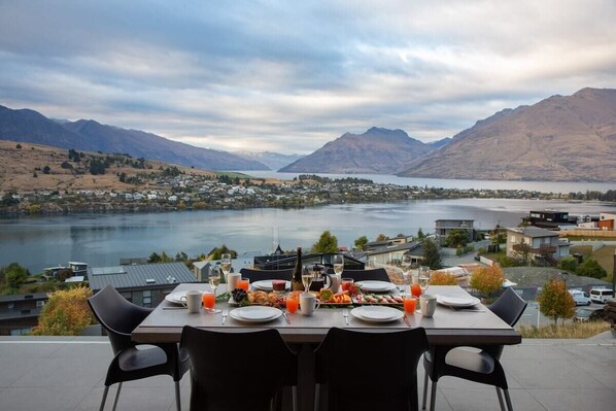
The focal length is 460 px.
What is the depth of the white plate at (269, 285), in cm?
293.0
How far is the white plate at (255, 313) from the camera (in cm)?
222.4
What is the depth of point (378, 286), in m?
2.890
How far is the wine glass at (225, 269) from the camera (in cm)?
274.0
